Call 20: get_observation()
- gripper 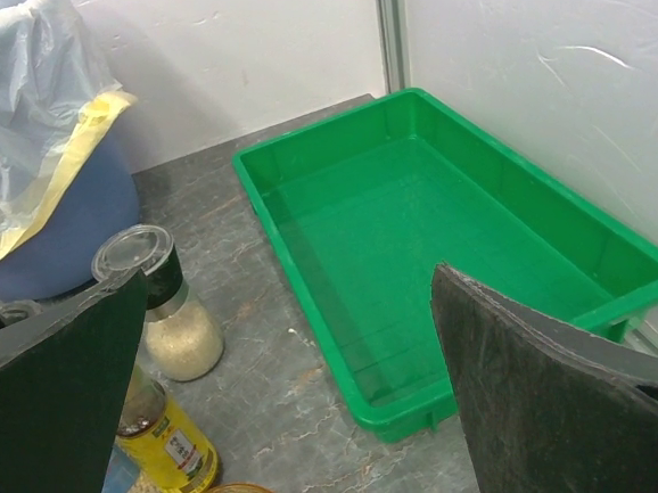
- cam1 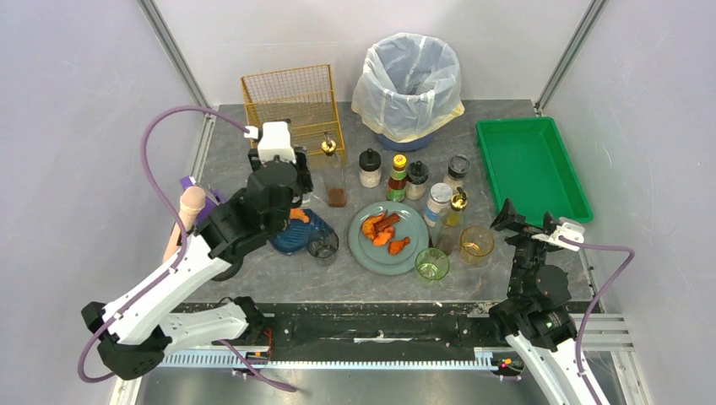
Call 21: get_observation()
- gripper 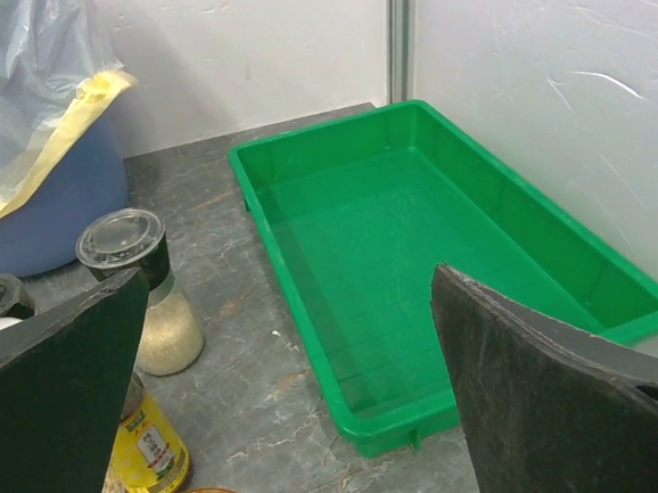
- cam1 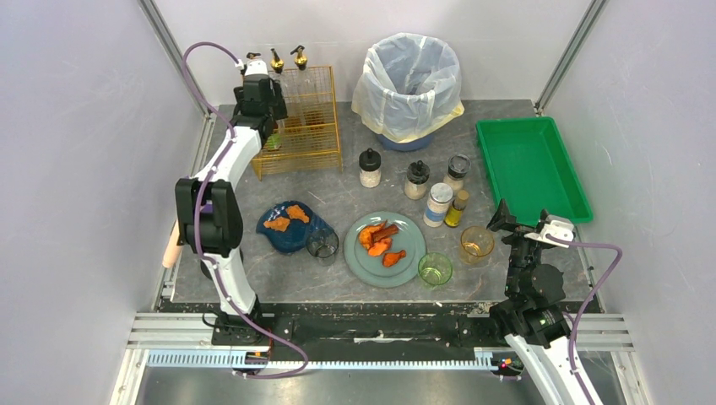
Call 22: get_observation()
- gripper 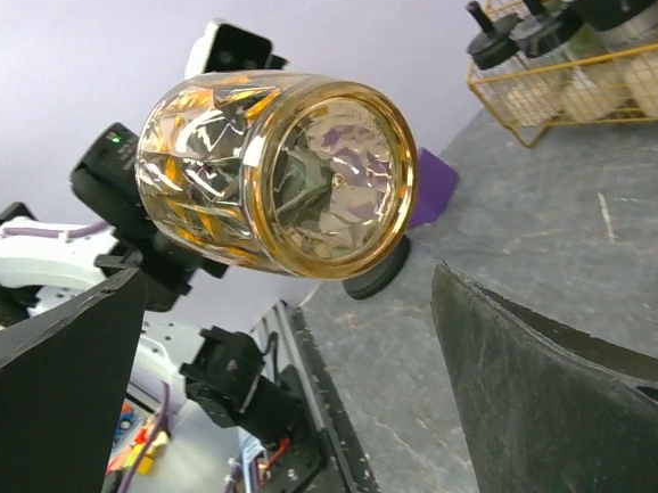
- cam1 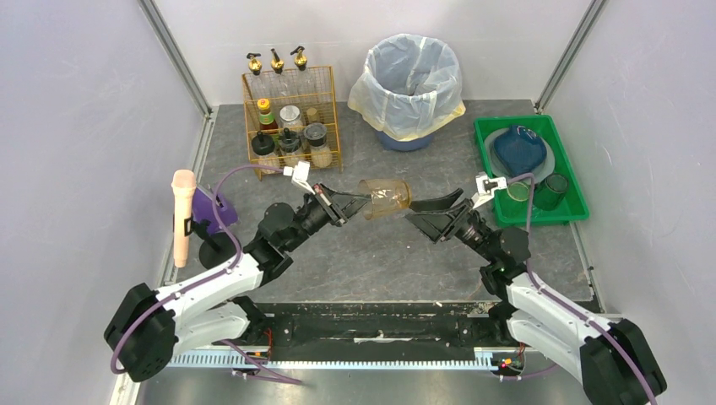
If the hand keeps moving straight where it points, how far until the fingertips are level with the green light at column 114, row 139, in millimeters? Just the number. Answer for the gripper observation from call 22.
181

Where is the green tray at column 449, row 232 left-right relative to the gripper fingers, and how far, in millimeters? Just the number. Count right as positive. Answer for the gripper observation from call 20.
+158

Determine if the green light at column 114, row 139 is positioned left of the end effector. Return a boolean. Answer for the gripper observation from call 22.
true

